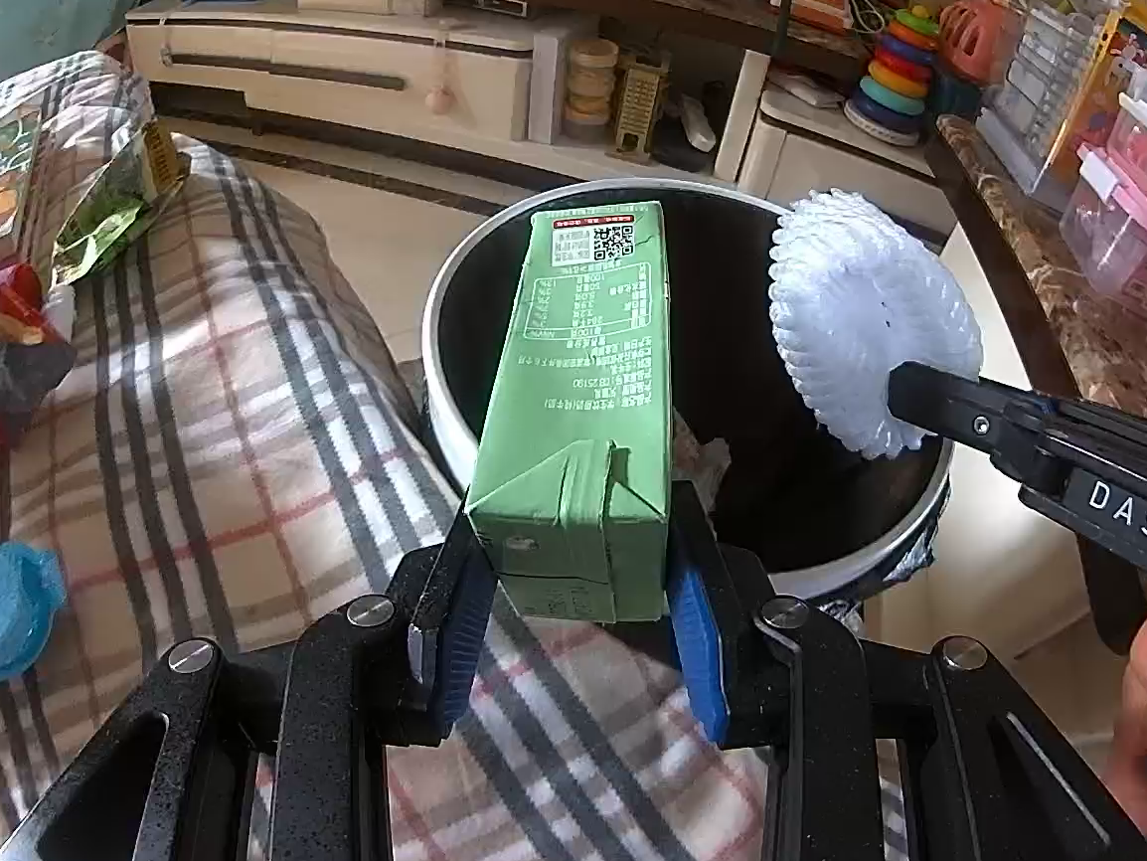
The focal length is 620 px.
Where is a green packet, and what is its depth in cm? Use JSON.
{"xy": [568, 495], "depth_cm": 9.0}
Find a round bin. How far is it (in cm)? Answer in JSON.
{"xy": [828, 517], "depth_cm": 24.5}
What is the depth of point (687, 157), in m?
1.12
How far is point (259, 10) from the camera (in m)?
1.06
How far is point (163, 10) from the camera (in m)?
1.10
